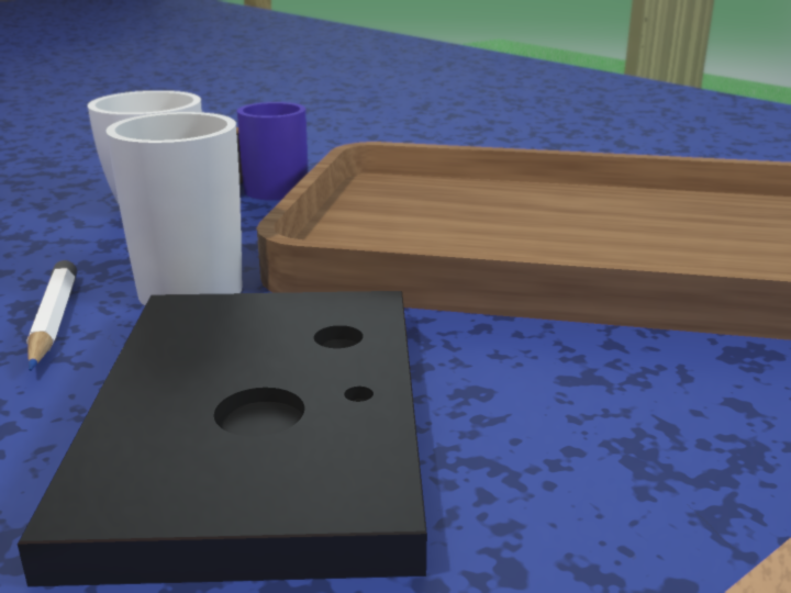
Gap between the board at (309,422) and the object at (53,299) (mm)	33 millimeters
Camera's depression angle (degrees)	25 degrees
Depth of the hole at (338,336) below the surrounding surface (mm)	6 millimeters
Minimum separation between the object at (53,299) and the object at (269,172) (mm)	135 millimeters
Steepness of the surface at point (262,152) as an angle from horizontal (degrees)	90 degrees
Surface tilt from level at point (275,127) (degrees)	90 degrees
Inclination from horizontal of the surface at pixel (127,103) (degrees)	89 degrees
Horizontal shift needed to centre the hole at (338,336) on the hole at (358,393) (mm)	41 millimeters
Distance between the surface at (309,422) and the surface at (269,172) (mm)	260 millimeters
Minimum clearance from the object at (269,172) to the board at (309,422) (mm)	161 millimeters
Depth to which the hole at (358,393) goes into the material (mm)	5 millimeters
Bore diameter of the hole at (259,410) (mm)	28 millimeters
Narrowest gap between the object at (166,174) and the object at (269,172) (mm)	103 millimeters
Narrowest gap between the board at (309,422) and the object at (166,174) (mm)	11 millimeters
